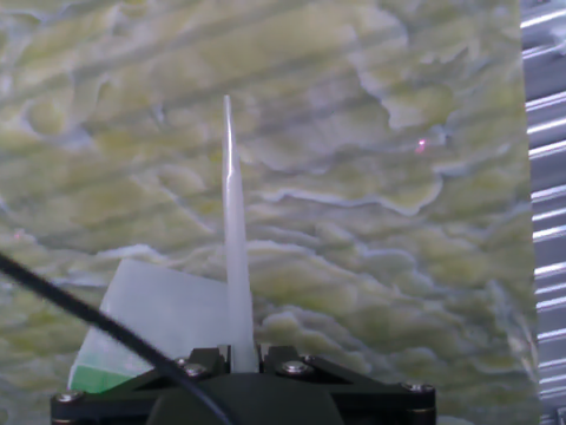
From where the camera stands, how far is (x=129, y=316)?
401 millimetres

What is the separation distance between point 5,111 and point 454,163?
0.340 m

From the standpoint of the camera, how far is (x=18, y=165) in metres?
0.407

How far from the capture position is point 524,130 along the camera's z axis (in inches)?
15.99

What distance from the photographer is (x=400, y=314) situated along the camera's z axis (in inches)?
19.58

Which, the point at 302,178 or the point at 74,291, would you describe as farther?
the point at 74,291

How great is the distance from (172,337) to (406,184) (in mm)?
216

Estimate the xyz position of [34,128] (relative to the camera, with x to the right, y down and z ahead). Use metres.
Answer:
(-0.186, -0.063, 0.391)

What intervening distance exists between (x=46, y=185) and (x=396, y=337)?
0.340 meters

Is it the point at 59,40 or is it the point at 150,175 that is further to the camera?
the point at 150,175

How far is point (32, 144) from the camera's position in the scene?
0.398m

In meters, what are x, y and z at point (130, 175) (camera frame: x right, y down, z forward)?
(-0.121, -0.029, 0.415)

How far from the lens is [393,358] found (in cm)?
52.6

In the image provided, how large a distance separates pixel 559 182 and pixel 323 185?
0.183m

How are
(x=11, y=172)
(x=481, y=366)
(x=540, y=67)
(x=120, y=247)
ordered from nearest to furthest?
1. (x=540, y=67)
2. (x=11, y=172)
3. (x=120, y=247)
4. (x=481, y=366)

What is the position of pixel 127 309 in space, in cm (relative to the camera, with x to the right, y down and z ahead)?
(-12.0, 7.5, 40.7)

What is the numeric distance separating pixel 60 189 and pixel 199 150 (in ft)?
0.390

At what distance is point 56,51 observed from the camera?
362 mm

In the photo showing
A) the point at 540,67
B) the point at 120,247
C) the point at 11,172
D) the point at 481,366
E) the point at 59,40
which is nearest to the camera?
the point at 59,40

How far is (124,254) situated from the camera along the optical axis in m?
0.455

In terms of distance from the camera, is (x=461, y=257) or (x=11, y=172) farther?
(x=461, y=257)

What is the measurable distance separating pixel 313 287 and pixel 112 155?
20.7cm

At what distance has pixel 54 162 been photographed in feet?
1.333
